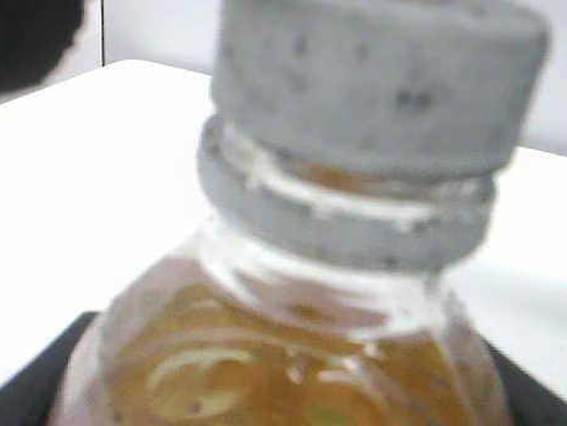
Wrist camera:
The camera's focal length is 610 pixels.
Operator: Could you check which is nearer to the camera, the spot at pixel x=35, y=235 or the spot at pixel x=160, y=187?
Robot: spot at pixel x=35, y=235
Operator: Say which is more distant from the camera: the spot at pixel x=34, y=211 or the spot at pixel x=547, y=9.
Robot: spot at pixel x=547, y=9
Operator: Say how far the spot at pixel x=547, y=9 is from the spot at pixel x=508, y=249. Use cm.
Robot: 23.3
